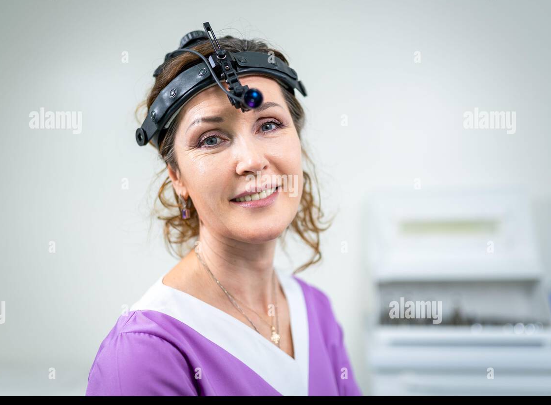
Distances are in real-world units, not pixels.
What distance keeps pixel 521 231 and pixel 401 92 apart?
2.32ft

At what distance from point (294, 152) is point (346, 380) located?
0.48 metres

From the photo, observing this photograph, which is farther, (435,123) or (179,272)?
(435,123)

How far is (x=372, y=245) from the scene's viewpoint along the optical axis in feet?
6.10

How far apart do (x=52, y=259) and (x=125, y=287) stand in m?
0.18

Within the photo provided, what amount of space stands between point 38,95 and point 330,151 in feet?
3.09

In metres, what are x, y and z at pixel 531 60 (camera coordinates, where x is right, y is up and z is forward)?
(0.79, 0.44, 1.52)

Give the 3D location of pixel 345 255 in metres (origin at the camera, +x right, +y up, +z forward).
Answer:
(0.27, -0.21, 1.89)

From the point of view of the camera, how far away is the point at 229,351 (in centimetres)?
75

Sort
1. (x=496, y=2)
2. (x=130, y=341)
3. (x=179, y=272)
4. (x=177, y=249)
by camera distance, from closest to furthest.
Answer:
(x=130, y=341) → (x=179, y=272) → (x=177, y=249) → (x=496, y=2)

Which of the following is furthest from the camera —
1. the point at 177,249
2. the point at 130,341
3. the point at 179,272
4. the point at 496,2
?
the point at 496,2

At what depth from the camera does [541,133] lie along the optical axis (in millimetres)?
1687

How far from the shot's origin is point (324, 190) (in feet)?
4.10

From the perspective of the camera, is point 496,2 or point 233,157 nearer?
point 233,157

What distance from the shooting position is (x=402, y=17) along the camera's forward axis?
4.16 feet

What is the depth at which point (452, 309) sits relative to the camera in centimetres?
182

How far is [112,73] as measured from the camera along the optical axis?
1.04m

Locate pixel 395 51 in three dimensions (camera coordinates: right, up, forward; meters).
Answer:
(0.34, 0.43, 1.38)

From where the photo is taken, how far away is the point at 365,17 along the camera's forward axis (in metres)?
1.25

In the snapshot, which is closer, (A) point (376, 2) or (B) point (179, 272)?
(B) point (179, 272)

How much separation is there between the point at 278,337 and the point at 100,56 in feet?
2.19

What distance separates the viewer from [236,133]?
715 mm

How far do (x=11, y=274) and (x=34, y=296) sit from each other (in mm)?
81
